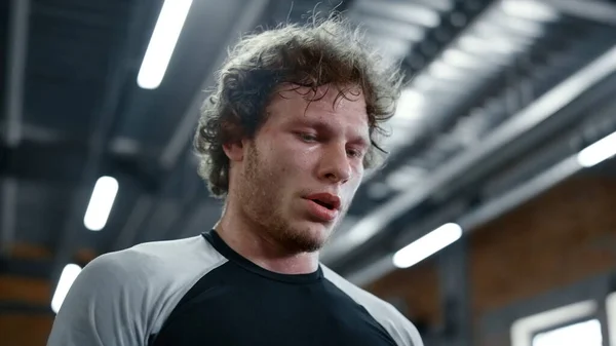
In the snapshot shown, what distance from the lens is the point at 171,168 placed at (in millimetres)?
5105

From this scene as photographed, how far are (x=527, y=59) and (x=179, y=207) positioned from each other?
3059 millimetres

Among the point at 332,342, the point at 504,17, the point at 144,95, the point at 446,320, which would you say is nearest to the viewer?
the point at 332,342

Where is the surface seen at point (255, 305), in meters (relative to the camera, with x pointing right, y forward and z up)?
(-0.06, 0.99, -0.15)

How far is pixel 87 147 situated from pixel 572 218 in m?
3.05

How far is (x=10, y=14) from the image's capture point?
362 cm

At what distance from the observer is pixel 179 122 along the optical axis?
15.8 ft

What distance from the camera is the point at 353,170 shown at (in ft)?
3.39

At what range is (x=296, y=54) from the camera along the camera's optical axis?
3.59ft

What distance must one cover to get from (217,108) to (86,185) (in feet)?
13.3

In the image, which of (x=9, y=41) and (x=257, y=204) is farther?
(x=9, y=41)

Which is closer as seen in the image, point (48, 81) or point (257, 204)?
point (257, 204)

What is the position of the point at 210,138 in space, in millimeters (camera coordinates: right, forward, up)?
(-136, 1190, 49)

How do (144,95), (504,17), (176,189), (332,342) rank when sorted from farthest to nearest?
1. (176,189)
2. (144,95)
3. (504,17)
4. (332,342)

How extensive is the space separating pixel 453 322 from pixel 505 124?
2.78 m

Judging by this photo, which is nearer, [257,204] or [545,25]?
[257,204]

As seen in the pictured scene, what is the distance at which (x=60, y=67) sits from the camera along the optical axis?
14.6ft

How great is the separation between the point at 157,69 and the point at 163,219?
3.92 meters

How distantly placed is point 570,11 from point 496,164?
1628mm

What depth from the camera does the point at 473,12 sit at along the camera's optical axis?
11.1 ft

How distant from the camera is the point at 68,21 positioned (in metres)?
4.05

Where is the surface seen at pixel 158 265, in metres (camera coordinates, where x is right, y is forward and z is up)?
(-0.17, 0.99, -0.11)

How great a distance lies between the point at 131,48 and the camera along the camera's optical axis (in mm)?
3734
